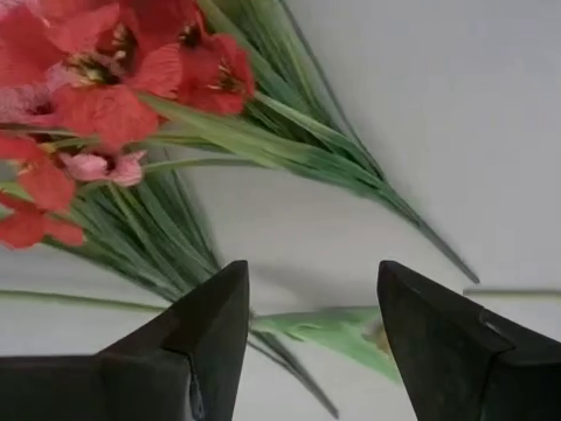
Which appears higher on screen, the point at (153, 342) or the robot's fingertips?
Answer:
the robot's fingertips
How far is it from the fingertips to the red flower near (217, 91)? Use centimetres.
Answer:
7.7 centimeters
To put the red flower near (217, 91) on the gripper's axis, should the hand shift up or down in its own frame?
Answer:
up
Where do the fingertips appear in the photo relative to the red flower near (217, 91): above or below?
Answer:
below
